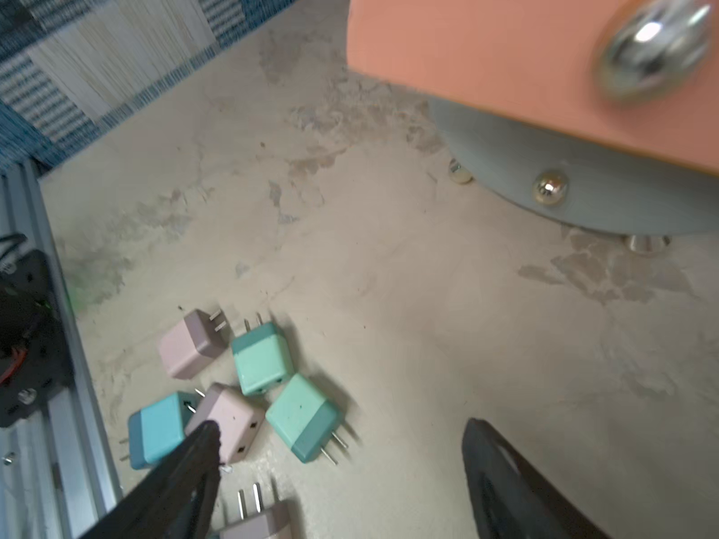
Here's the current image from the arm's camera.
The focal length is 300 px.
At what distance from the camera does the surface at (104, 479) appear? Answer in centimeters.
Roughly 24.9 centimeters.

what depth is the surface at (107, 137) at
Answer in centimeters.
Roughly 45.8 centimeters.

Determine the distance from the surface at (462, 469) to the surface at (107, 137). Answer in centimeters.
Roughly 62.4 centimeters.

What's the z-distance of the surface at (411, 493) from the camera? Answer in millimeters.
Roughly 215 millimeters.

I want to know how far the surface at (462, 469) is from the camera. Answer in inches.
Roughly 8.5 inches.

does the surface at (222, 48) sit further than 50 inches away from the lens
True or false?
False.

